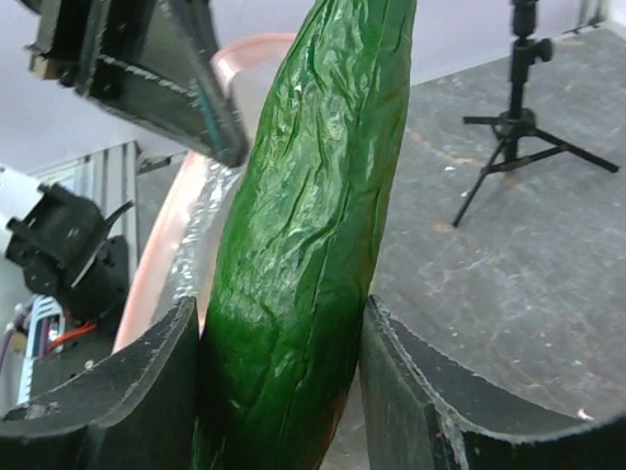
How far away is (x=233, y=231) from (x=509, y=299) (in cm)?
43.3

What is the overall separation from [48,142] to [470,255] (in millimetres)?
613

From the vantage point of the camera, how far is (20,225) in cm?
47.0

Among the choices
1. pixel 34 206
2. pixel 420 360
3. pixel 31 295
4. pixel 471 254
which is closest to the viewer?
pixel 420 360

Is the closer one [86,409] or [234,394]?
[86,409]

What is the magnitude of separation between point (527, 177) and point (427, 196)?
4.37 inches

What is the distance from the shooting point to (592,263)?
52.6 centimetres

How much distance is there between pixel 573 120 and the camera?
2.207 ft

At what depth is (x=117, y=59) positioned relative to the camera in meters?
0.256

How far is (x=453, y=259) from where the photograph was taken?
1.835ft

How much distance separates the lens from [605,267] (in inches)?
20.53

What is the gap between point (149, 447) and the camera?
83mm

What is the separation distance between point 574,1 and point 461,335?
2.015 ft

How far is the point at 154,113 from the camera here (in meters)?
0.262

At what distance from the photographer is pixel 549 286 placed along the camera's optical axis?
517 mm

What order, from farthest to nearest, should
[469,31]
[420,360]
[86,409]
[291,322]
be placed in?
[469,31] → [291,322] → [420,360] → [86,409]

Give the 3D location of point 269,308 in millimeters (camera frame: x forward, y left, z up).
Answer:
(127, 10, -17)

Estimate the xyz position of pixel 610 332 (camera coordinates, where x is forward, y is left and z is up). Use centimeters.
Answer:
(47.5, -25.2, -8.3)

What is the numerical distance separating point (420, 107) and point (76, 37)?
0.559 m

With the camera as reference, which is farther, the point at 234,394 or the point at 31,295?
the point at 31,295

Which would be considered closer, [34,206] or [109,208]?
[34,206]

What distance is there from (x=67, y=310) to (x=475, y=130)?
518mm

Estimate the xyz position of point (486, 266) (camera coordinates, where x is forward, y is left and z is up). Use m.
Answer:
(0.545, -0.170, -0.031)
